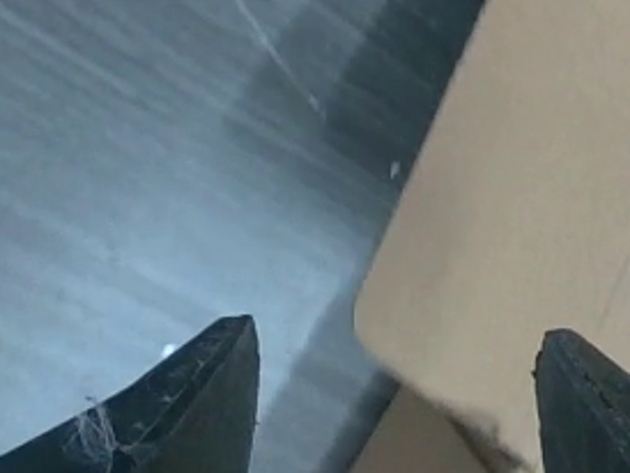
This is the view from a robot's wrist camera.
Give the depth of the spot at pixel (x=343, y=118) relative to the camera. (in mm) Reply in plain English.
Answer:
The spot at pixel (x=343, y=118) is at a depth of 222 mm.
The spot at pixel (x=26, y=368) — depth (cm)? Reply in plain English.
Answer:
The spot at pixel (x=26, y=368) is at a depth of 22.4 cm.
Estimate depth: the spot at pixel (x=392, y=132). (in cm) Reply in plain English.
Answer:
In camera coordinates, the spot at pixel (x=392, y=132) has a depth of 22.6 cm.
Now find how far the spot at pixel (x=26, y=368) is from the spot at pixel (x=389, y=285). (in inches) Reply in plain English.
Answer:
The distance separating the spot at pixel (x=389, y=285) and the spot at pixel (x=26, y=368) is roughly 3.9 in.
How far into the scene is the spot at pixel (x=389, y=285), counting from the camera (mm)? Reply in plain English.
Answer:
The camera is separated from the spot at pixel (x=389, y=285) by 178 mm.
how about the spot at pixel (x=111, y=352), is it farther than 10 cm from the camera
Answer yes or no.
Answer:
Yes
